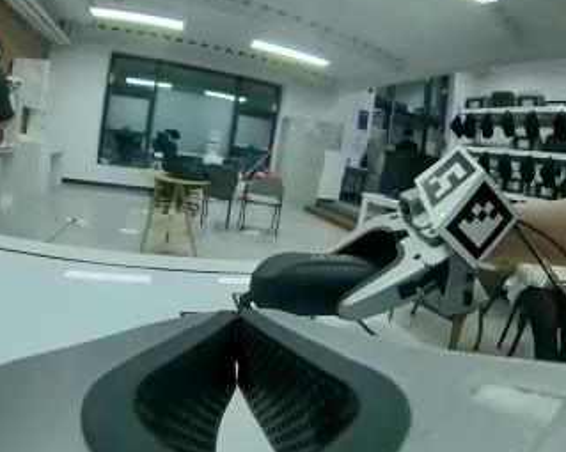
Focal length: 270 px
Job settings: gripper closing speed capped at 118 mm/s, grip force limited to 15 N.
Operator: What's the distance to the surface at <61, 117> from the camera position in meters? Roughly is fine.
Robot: 3.34 m
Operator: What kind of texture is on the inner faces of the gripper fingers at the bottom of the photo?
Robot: They have a grid-like texture of small dimples or holes.
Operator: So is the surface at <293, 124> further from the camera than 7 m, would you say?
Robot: no
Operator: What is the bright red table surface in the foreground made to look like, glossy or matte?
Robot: The surface in the foreground is not red; it is white or pale grey, and it looks somewhat glossy.
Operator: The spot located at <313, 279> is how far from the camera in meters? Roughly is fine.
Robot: 0.27 m
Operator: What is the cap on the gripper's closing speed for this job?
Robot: The gripper's closing speed is capped at 118 mm/s.
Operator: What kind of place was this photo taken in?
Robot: It was taken in an indoor room that looks like a lab or workshop, with ceiling lights, chairs and shelves.
